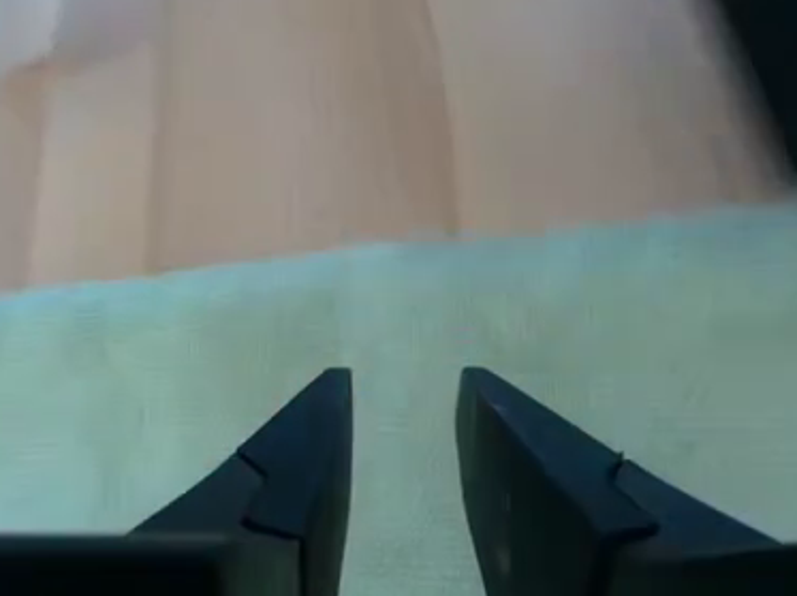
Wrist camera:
| end effector to the green towel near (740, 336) axial | 3 cm |
| lateral correction for the green towel | right |
